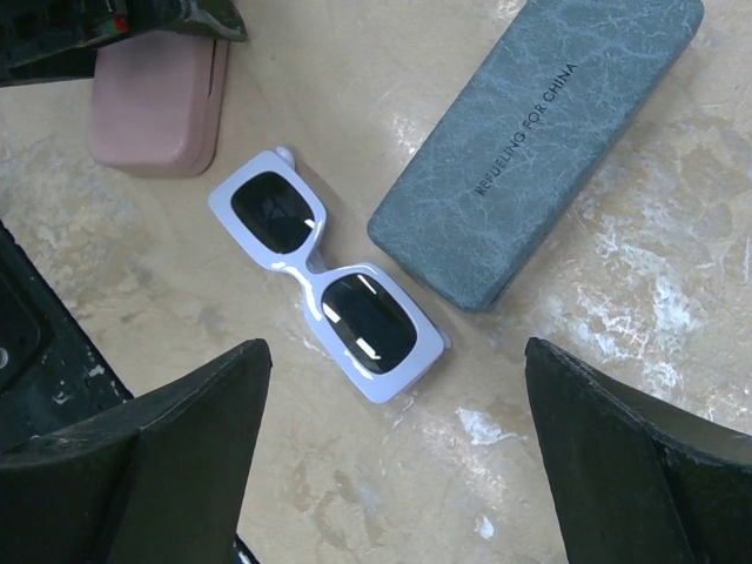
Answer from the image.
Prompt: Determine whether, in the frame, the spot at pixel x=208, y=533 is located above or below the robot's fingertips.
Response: below

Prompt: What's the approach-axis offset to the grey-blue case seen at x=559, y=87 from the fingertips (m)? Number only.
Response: 0.126

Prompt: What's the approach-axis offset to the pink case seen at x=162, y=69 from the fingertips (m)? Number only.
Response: 0.198

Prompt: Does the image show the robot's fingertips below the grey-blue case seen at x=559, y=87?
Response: yes

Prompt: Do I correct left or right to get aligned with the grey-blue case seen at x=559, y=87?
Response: right

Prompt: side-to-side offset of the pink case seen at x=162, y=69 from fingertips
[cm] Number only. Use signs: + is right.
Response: -12.8

